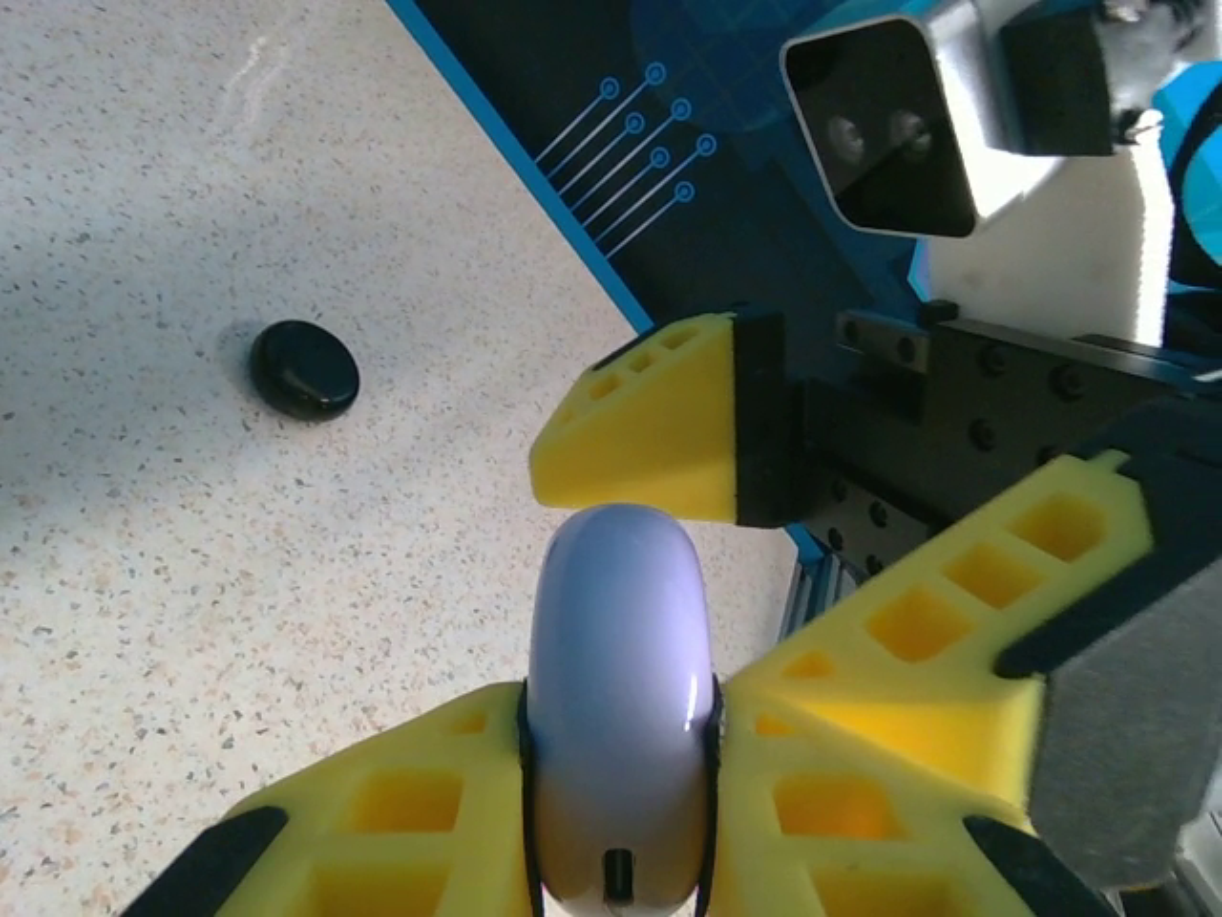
**Question:** Quick one: is the black round case @ (306, 369) under 2.9 cm wide? Answer yes or no.
**Answer:** No

**Question:** Quick check: how far is the lilac charging case @ (617, 650) from the black round case @ (306, 369), in centimetres?
**Answer:** 29 cm

**Question:** Which is closest to the camera between the black round case @ (306, 369) and the lilac charging case @ (617, 650)?
**Answer:** The lilac charging case, it seems.

